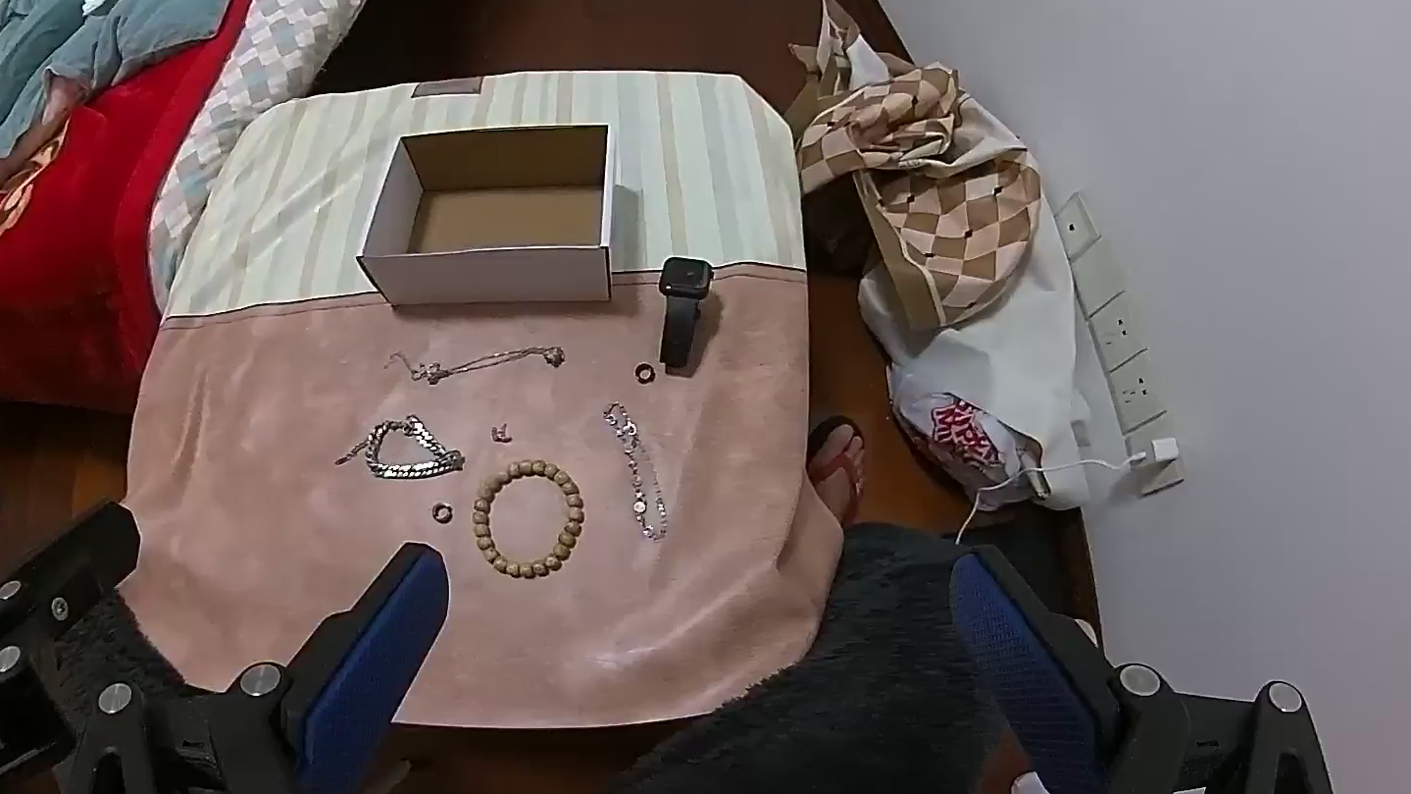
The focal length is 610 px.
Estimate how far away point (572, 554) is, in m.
0.376
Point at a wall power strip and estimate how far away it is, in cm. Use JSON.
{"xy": [1120, 339], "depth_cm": 69.5}
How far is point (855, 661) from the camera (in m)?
0.303
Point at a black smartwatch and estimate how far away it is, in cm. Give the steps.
Location: (683, 309)
Edges: (667, 371), (690, 258)
Size in the image = √((690 - 667)² + (371 - 258)²) = 115 px
Physical size ≈ 8.1 cm
Depth = focal length × physical size / size in the image = 610 × 8.1 / 115 = 43.0 cm
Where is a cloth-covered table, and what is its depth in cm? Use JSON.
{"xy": [252, 456], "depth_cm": 37.4}
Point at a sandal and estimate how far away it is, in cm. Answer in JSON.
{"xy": [835, 461], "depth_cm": 81.5}
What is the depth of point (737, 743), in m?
0.276
